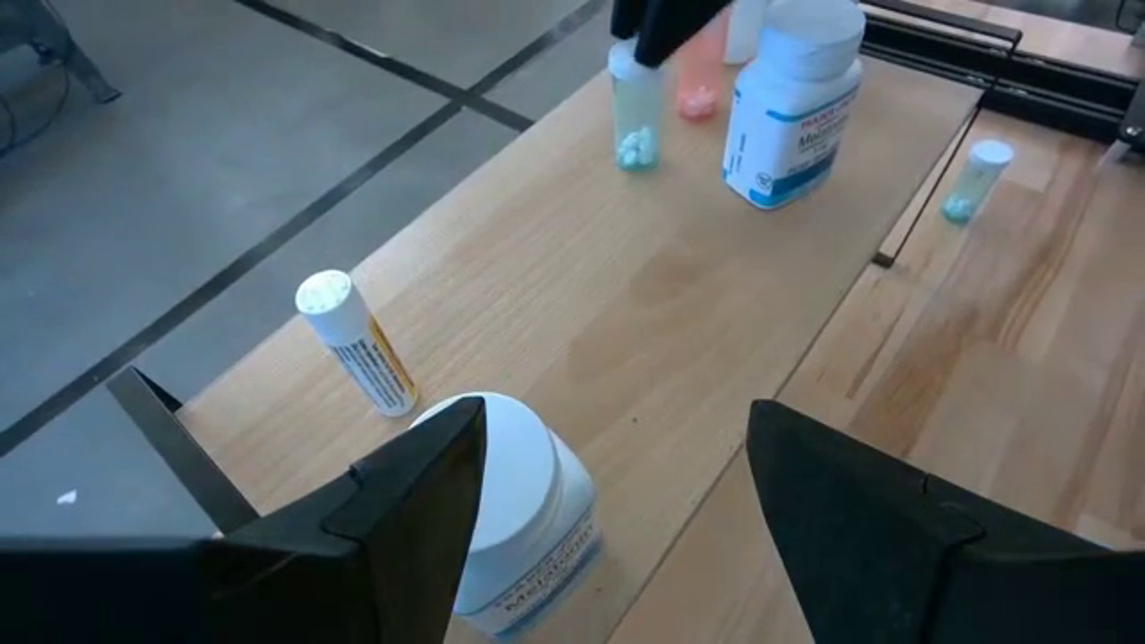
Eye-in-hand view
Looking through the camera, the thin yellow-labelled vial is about 195mm away.
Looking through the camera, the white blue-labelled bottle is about 125mm away.
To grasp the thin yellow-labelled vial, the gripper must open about 18mm.
